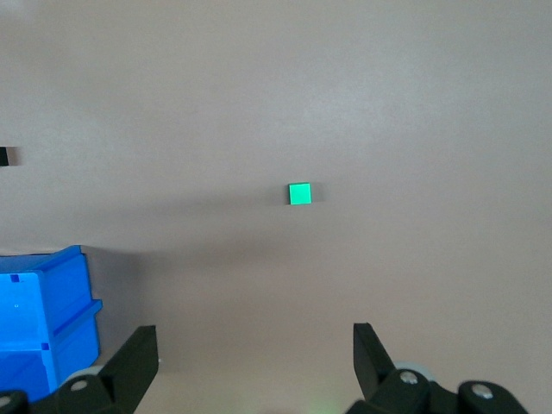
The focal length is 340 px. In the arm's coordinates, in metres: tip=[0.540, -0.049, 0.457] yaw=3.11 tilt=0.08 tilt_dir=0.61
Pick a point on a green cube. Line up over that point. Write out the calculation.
Green cube: pixel (299, 194)
Going straight down, the gripper lands at: (286, 199)
Offset right in the picture ≈ 0.025 m
Offset up in the picture ≈ 0.012 m
Picture right, in the arm's axes = (cos(yaw), sin(yaw)) = (cos(3.11), sin(3.11)) = (-1.000, 0.032)
Picture up, in the arm's axes = (-sin(yaw), cos(yaw)) = (-0.032, -1.000)
Move = offset right × picture right + offset up × picture up = 0.025 × (-1.000, 0.032) + 0.012 × (-0.032, -1.000) = (-0.025, -0.011) m
New position = tip + move = (0.540, -0.049) + (-0.025, -0.011) = (0.515, -0.060) m
Length of the move = √((-0.025)² + (-0.011)²) = 0.027 m
Lined up already (within 0.02 m)? 0.027 ≥ 0.02, so no
